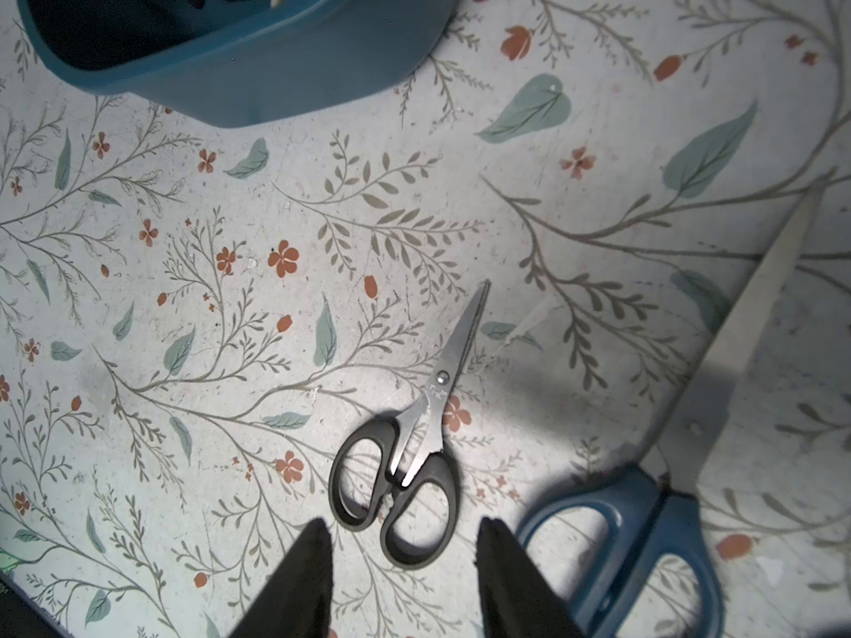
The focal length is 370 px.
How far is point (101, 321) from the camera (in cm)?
22.5
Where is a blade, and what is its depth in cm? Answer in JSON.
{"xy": [697, 421], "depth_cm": 12.2}
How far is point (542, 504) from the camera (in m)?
0.140
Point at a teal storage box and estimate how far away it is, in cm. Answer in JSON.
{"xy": [242, 63], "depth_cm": 11.5}
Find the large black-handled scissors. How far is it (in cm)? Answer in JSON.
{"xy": [412, 464], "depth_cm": 15.9}
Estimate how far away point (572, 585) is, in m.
0.143
